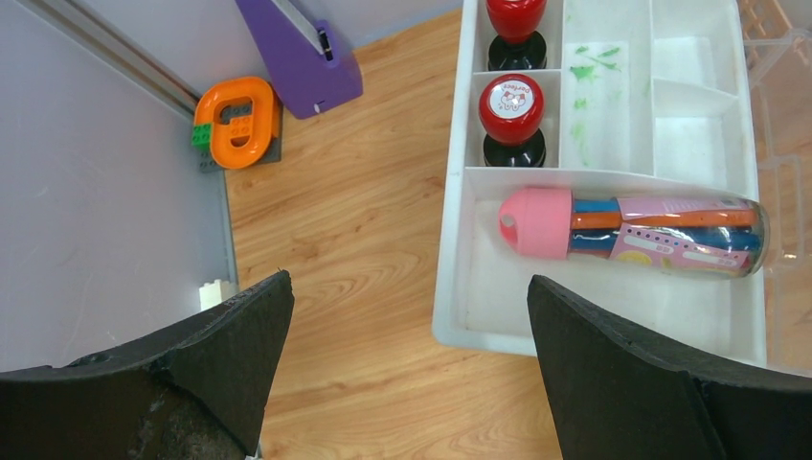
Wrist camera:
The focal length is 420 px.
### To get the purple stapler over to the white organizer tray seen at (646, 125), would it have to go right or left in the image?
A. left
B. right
B

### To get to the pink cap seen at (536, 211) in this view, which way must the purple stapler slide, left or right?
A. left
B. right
B

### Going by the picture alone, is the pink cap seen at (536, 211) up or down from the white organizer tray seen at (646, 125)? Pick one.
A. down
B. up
A

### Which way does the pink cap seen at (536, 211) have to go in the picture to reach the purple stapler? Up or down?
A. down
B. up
B

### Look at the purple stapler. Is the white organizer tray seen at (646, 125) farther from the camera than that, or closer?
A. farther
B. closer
B

